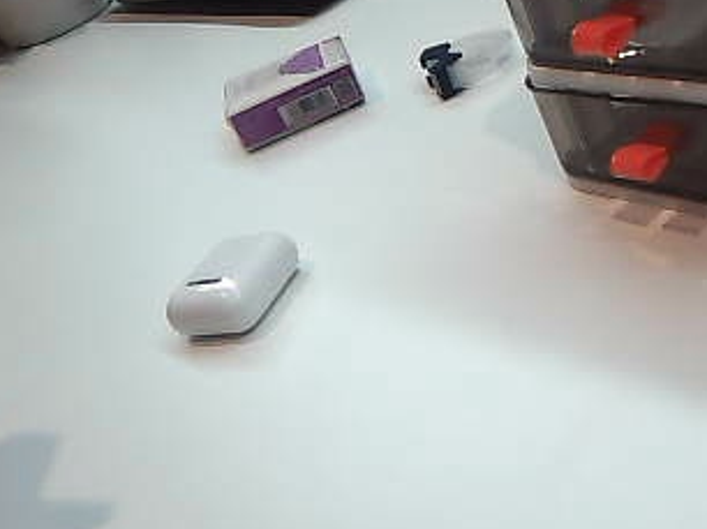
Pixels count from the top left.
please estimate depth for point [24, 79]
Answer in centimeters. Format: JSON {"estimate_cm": 93.8}
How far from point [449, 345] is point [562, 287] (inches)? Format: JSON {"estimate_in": 1.8}
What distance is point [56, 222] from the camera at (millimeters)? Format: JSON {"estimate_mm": 624}
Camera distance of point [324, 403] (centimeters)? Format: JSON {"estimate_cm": 37.4}
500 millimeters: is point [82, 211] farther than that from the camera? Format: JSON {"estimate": true}
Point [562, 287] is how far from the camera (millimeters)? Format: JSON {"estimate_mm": 370}
